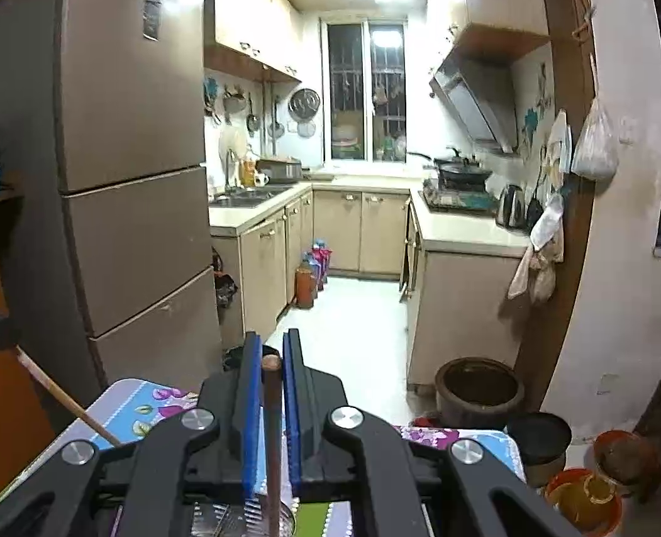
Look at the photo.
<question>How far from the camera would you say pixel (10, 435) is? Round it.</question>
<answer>0.72 m</answer>
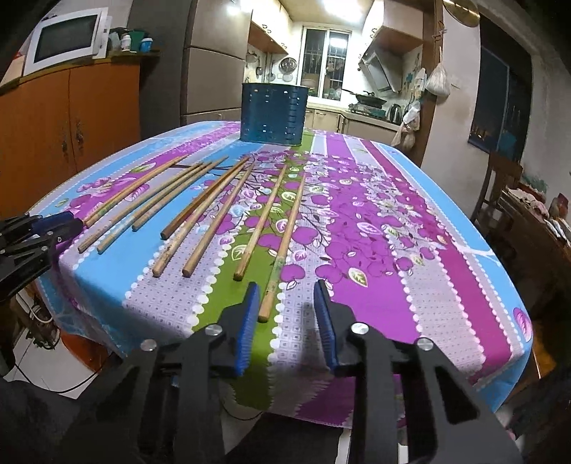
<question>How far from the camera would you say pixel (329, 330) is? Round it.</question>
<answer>0.08 m</answer>
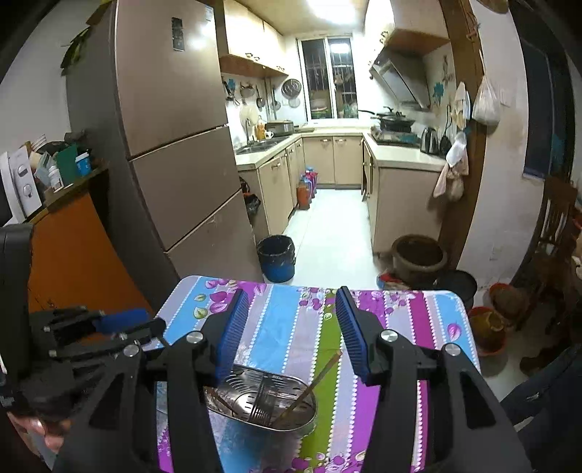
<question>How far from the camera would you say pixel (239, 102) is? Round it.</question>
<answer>2.12 m</answer>
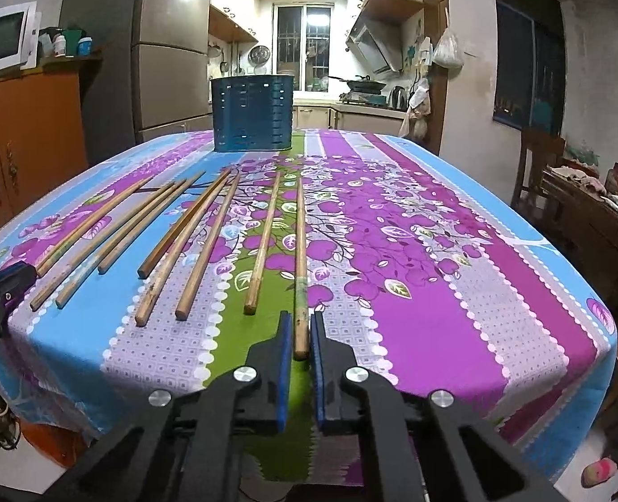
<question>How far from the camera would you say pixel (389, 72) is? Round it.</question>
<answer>2.08 m</answer>
